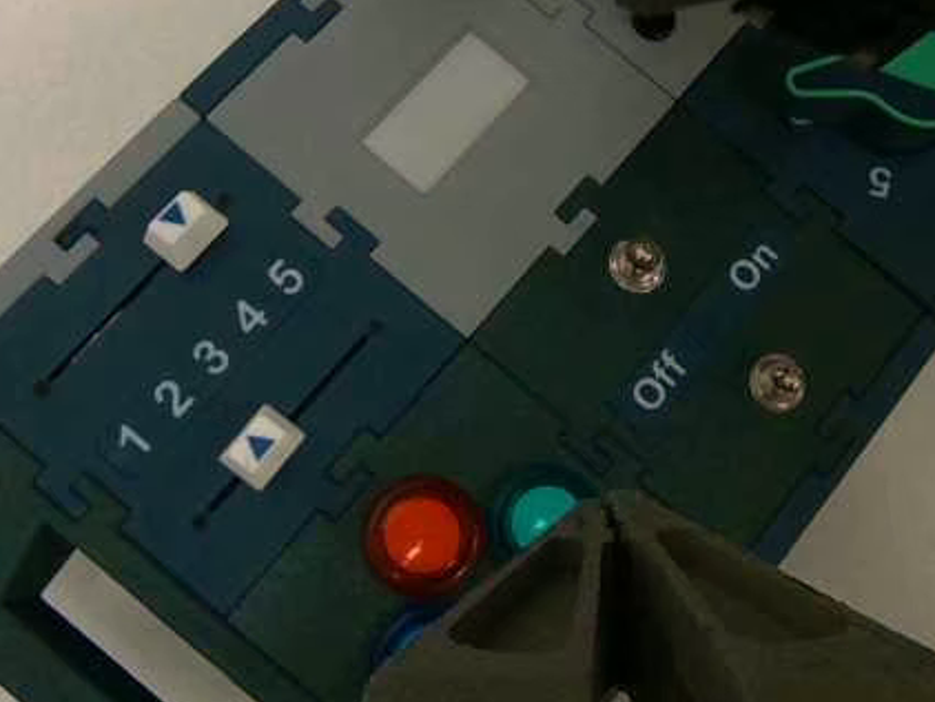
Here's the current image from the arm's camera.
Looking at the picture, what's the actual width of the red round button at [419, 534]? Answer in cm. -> 3.0 cm
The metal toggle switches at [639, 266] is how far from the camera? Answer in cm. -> 28.4 cm
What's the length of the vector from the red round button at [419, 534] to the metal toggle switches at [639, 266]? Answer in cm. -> 10.1 cm
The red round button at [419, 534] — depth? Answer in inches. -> 10.0 in
